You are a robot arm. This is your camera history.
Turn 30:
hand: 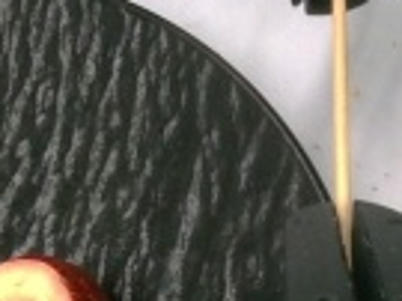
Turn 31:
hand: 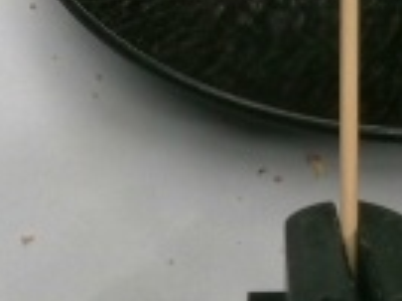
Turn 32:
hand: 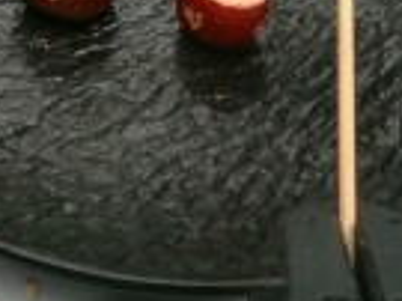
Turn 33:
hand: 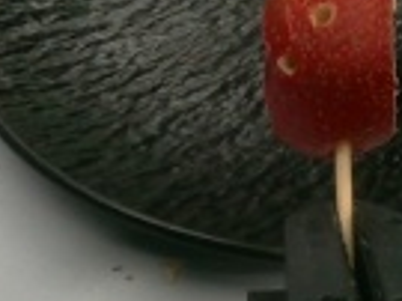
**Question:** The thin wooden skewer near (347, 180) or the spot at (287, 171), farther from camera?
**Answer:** the spot at (287, 171)

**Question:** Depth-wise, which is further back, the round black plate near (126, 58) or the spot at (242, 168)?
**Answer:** the round black plate near (126, 58)

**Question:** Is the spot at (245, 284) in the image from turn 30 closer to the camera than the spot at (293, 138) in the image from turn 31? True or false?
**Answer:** true

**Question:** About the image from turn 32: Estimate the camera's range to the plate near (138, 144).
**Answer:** 18.0cm

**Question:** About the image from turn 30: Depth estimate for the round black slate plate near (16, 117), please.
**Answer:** 16.6cm

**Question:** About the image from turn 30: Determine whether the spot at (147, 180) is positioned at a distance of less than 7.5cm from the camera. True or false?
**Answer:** false

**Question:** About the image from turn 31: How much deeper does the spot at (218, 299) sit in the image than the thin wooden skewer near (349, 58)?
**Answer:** 4.7cm

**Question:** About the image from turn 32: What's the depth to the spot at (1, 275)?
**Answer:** 15.9cm

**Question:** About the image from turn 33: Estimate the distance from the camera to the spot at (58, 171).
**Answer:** 16.9cm

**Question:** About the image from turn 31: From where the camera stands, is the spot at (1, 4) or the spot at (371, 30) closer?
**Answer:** the spot at (371, 30)

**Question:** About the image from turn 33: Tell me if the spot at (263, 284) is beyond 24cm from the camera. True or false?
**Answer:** false

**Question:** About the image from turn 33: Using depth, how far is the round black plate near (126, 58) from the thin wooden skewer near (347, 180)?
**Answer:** 14.2cm

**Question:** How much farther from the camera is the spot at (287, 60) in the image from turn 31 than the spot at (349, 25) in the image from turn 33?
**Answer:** 6.5cm

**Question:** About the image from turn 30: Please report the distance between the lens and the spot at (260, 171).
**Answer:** 14.2cm

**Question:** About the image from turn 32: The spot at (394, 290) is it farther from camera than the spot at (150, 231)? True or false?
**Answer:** false

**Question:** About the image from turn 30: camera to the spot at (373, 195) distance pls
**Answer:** 15.6cm

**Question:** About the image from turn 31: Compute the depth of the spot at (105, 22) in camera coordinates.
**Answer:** 16.1cm

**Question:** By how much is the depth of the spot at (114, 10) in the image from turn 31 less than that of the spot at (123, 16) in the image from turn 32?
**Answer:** 5.4cm

